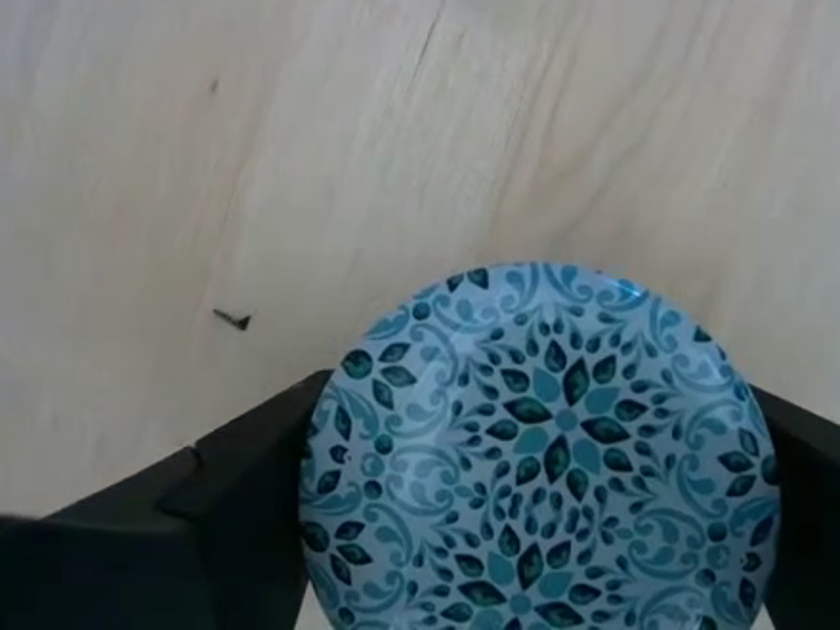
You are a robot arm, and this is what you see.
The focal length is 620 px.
The round blue patterned tin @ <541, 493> within 65 millimeters of the fingers' ends?
(A) Yes (B) No
-> (A) Yes
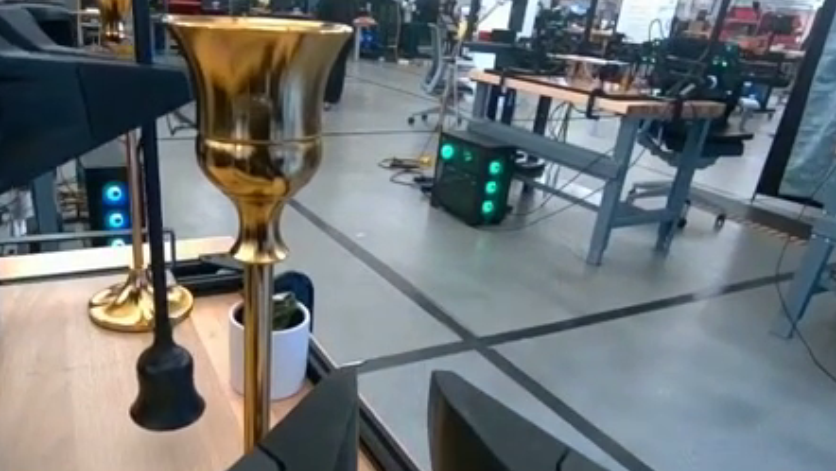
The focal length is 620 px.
The thin dark rod @ <144, 46> within 400 millimeters of the fingers' ends?
(A) No (B) Yes
-> (B) Yes
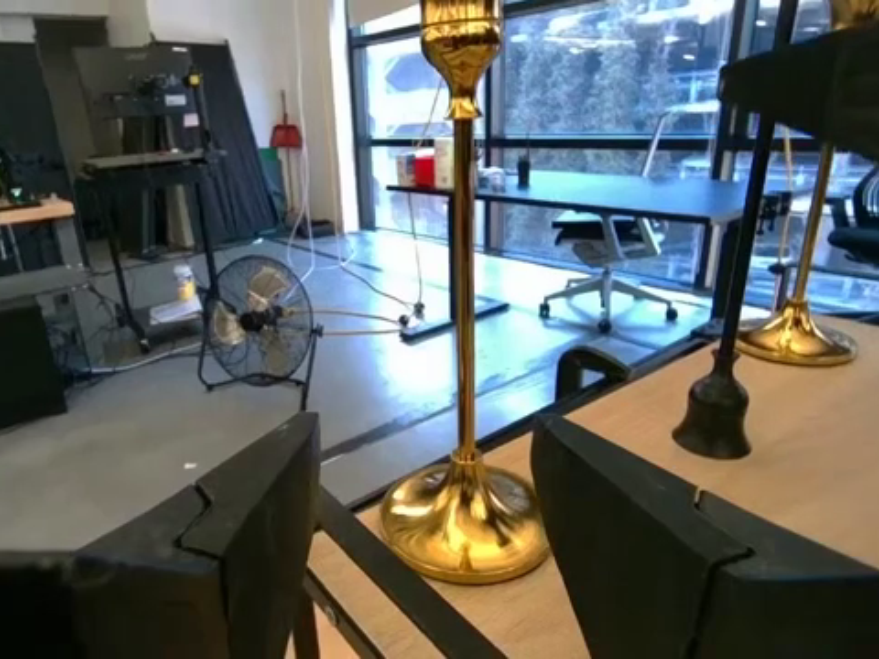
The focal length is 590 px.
The dark flared holder @ <713, 436> within 90 millimeters of the fingers' ends?
(A) No (B) Yes
-> (A) No
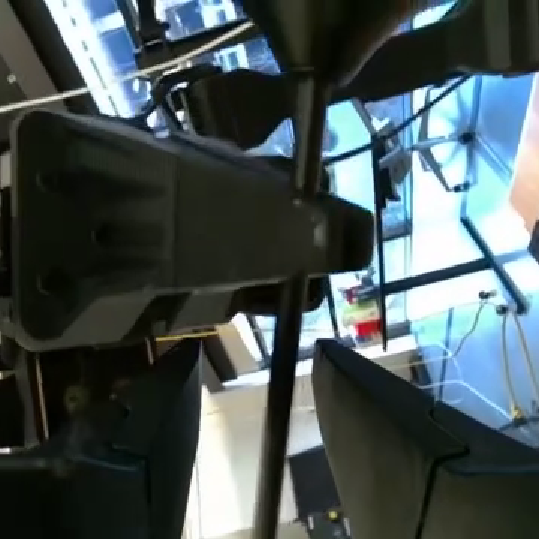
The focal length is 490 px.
The slanting black rod @ <312, 90> within 20 millimeters of the fingers' ends?
(A) Yes (B) No
-> (B) No
